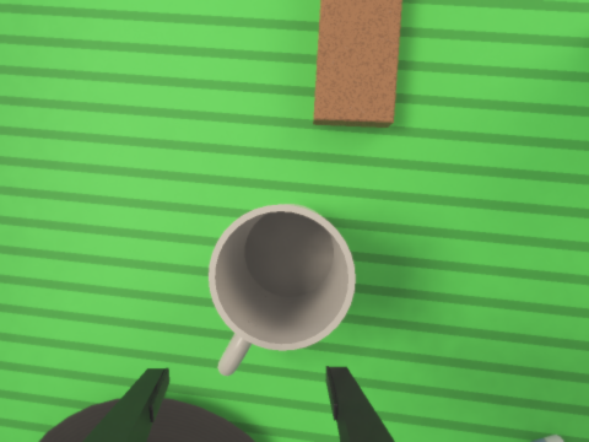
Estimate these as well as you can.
Q1. How far from the camera would you say the mug at (280, 280) is? Measure in mm. A rough figure will do. Answer in JSON.
A1. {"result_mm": 289}

Q2. How far from the camera would you say pixel (22, 34) is? Measure in mm. A rough figure will do. Answer in JSON.
A2. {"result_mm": 290}

Q3. Distance, the box at (357, 63) to the mug at (280, 280)? Measure in mm. A rough figure will do. Answer in JSON.
A3. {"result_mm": 150}

Q4. For this image, determine the depth of the box at (357, 63). Measure in mm. A rough figure will do. Answer in JSON.
A4. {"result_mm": 265}

Q5. Tell me the distance between pixel (411, 301) and pixel (517, 389). Measure in mm. A rough figure will do. Answer in JSON.
A5. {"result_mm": 92}

Q6. Find the depth of pixel (165, 329). Measure in mm. A rough figure will do. Answer in JSON.
A6. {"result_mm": 297}

Q7. depth of pixel (517, 389)
Measure in mm. A rough figure will do. Answer in JSON.
A7. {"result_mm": 293}

Q8. What's the distance from my viewpoint to pixel (95, 351)? Measure in mm. A rough figure will do. Answer in JSON.
A8. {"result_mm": 299}

